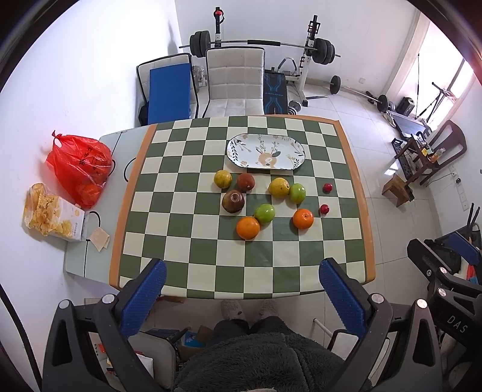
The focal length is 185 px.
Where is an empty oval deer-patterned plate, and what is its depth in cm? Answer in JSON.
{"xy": [265, 151], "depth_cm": 64.7}
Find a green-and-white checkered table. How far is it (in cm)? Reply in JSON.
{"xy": [187, 271], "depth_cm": 49.0}
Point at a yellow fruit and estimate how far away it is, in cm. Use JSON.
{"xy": [279, 187], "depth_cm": 54.0}
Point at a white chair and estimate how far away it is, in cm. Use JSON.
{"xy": [235, 81], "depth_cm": 112.0}
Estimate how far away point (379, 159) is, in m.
1.592
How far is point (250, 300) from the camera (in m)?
1.062
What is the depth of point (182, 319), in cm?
101.8
